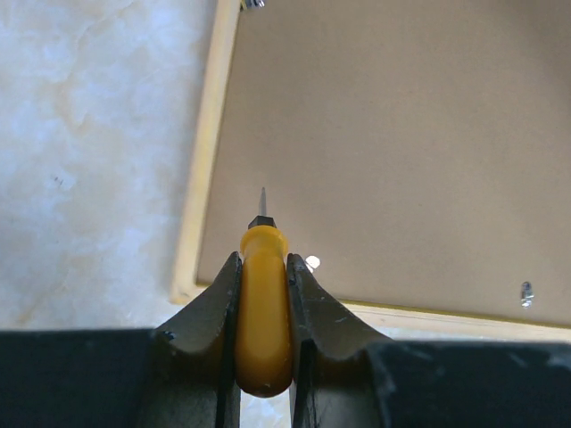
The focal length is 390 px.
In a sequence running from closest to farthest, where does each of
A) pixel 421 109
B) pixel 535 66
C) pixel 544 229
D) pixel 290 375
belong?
1. pixel 290 375
2. pixel 421 109
3. pixel 535 66
4. pixel 544 229

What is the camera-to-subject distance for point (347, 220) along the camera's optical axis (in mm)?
304

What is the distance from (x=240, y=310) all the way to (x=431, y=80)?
0.873ft

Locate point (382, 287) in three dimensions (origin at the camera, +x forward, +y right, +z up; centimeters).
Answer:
(31.8, 7.9, -6.0)

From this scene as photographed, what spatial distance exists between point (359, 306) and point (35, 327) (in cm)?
24.6

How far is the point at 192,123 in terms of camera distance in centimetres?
27.5

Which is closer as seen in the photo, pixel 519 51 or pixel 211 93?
pixel 211 93

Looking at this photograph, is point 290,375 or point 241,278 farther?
point 241,278

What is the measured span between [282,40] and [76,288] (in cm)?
23.2

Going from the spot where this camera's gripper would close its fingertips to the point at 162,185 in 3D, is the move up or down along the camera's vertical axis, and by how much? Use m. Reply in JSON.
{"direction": "up", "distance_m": 0.040}

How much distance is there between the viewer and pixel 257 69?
272 millimetres

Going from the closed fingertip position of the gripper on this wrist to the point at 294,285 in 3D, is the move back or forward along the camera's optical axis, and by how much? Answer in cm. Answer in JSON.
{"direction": "back", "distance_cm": 3.4}

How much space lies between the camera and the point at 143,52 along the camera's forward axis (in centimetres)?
26.1

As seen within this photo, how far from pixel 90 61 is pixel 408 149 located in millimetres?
240

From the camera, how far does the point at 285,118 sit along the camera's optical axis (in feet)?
0.925

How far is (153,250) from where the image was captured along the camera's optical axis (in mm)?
280

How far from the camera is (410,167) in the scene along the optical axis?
1.013 feet

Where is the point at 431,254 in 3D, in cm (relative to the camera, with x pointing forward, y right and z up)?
(32.3, 12.0, -3.3)

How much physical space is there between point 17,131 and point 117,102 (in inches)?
2.71

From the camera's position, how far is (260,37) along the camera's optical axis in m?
0.270

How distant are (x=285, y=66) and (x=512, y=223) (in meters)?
0.233

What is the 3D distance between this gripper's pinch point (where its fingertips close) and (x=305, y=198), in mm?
151

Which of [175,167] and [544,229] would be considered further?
[544,229]

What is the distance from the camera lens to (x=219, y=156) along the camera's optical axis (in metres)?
0.279

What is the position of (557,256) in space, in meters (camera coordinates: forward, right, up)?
(0.357, 0.245, -0.038)

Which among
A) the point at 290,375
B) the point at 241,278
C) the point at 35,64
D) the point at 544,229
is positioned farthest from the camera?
the point at 544,229

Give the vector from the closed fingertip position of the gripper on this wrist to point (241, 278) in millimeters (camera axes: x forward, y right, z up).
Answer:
(-24, -7, -2)
